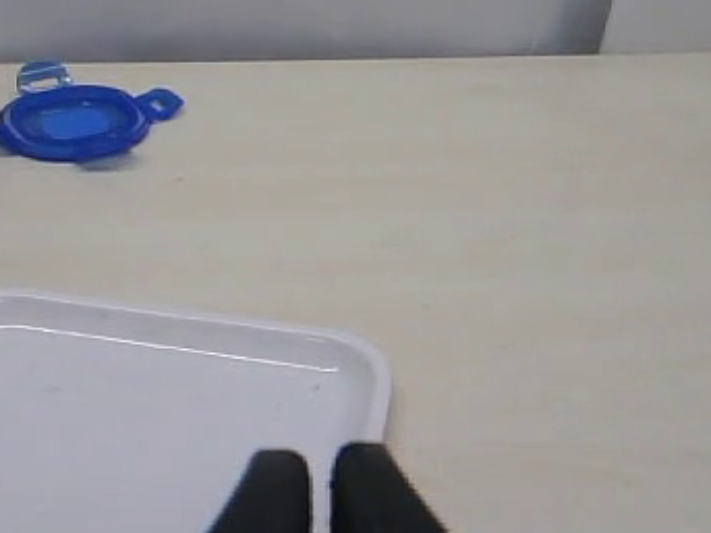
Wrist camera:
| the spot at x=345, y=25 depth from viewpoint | 72.3 centimetres |
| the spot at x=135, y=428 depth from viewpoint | 39.2 centimetres |
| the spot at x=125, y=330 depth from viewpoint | 43.6 centimetres |
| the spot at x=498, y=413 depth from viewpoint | 41.3 centimetres |
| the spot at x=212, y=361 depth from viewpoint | 42.8 centimetres |
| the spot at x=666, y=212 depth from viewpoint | 55.9 centimetres |
